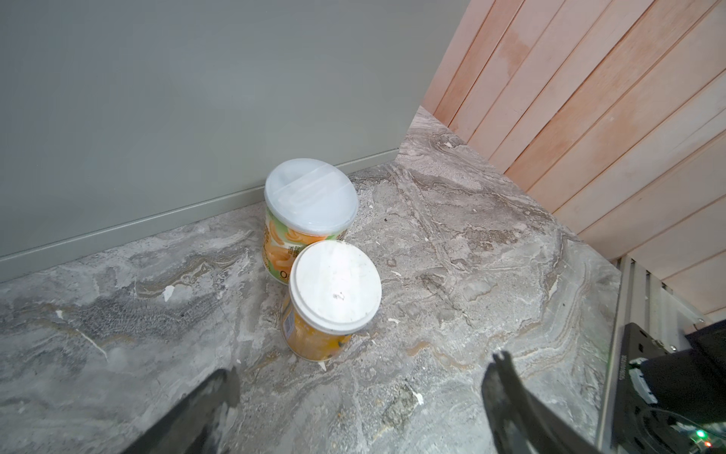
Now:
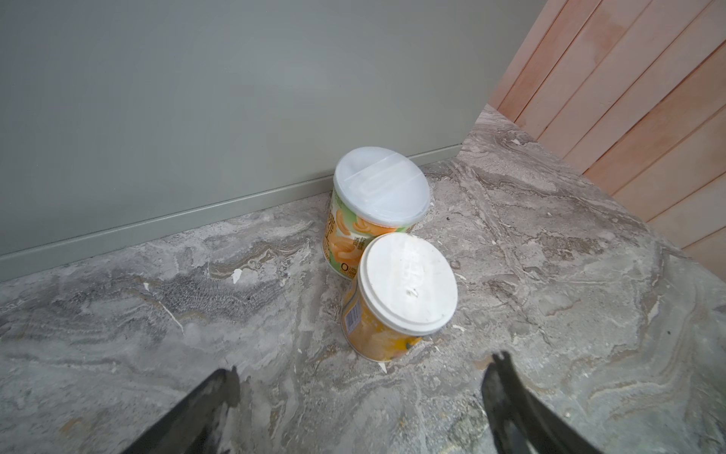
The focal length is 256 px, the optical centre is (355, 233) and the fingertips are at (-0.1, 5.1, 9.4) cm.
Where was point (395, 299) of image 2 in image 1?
[323, 303]
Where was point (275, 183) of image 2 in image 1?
[209, 194]
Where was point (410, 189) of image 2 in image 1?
[338, 198]
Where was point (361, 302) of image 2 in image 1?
[293, 309]
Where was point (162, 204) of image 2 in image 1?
[74, 224]
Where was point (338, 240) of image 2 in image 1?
[275, 250]
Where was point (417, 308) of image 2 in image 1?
[343, 309]
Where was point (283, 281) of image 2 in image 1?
[220, 293]
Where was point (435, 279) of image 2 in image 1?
[361, 281]
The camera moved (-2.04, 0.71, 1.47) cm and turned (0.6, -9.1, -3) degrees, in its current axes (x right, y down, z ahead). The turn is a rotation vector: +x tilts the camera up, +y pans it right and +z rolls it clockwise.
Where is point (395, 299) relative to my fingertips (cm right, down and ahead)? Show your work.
Same point in image 1: (323, 303)
Lens distortion: small
Without the rotation = (323, 303) rotated by (-0.6, 9.1, 3) degrees = (360, 305)
Parallax in x = 360 - 395 = -35 px
Pixels from centre = 360 - 355 = 5 px
Depth = (focal length * move right - pixels from centre * move ahead) / parallax = (256 * (-2.04) - 5 * 1.47) / (-35) = (-522.24 - 7.35) / (-35) = -529.59 / (-35) = 15.1 cm
Right of the camera: about 2.4 cm
Down from the camera: about 3.6 cm
From the fingertips = (right, down, depth) - fingertips = (2.4, 3.6, 15.1) - (-0.1, 5.1, 9.4) = (2.5, -1.5, 5.7) cm
Between the fingers? no
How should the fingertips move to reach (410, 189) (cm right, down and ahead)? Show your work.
Same point in image 1: (338, 198)
Lens distortion: small
Without the rotation = (338, 198) rotated by (-0.6, 9.1, 3) degrees = (381, 201)
Parallax in x = 381 - 410 = -29 px
Pixels from centre = 381 - 355 = 26 px
Depth = (focal length * move right - pixels from centre * move ahead) / parallax = (256 * (-2.04) - 26 * 1.47) / (-29) = (-522.24 - 38.22) / (-29) = -560.46 / (-29) = 19.3 cm
Right of the camera: about 4.1 cm
Down from the camera: about -3.1 cm
From the fingertips = (right, down, depth) - fingertips = (4.1, -3.1, 19.3) - (-0.1, 5.1, 9.4) = (4.2, -8.2, 9.9) cm
Between the fingers? no
